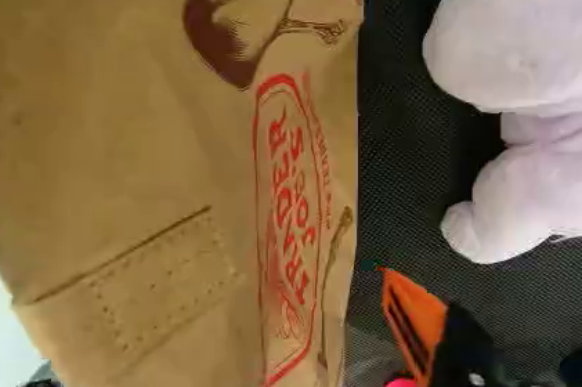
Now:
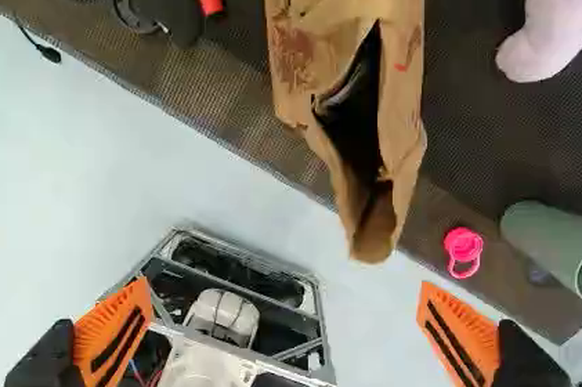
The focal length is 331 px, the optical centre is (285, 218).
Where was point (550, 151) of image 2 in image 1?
[499, 306]
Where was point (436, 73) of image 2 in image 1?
[373, 231]
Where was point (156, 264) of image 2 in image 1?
hidden
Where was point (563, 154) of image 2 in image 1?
[513, 309]
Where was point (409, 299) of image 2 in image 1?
hidden
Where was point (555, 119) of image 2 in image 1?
[505, 277]
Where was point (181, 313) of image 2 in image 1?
out of view
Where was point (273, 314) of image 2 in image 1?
out of view
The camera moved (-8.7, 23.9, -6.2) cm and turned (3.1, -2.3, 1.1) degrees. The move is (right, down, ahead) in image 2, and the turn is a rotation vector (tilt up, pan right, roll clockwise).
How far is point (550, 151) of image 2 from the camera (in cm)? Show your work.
Same point in image 1: (499, 306)
Lens distortion: small
Corrected for the turn = (499, 306) rotated by (-3.1, 2.3, -1.1) degrees = (524, 324)
Disparity in y = 324 − 151 = 173 px
Pixels from centre = 324 − 218 = 106 px
Depth = (focal length × move down − pixels from centre × move ahead) ÷ disparity = (331 × 23.9 − 106 × (-6.2)) ÷ 173 = (7910.9 − (-657.2)) ÷ 173 = 8568.1 ÷ 173 = 49.5 cm
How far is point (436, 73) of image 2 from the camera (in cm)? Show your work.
Same point in image 1: (373, 231)
Lens distortion: small
Corrected for the turn = (373, 231) rotated by (-3.1, 2.3, -1.1) degrees = (388, 247)
Disparity in y = 247 − 73 = 174 px
Pixels from centre = 247 − 218 = 29 px
Depth = (focal length × move down − pixels from centre × move ahead) ÷ disparity = (331 × 23.9 − 29 × (-6.2)) ÷ 174 = (7910.9 − (-179.8)) ÷ 174 = 8090.7 ÷ 174 = 46.5 cm
